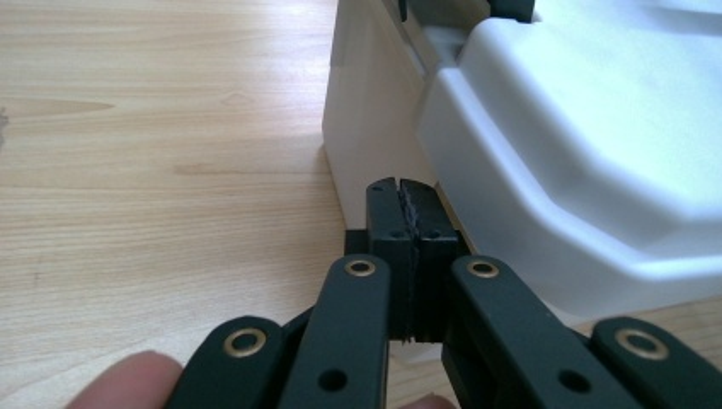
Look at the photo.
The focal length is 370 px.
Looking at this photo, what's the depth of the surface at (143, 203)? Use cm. ~19.1 centimeters.
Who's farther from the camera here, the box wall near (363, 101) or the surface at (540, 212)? The box wall near (363, 101).
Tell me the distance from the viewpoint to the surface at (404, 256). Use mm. ~78 millimeters.
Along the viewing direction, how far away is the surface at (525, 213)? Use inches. ~2.7 inches.
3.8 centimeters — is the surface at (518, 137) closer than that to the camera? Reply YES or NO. NO.
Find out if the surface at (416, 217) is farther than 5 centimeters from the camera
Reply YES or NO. YES.
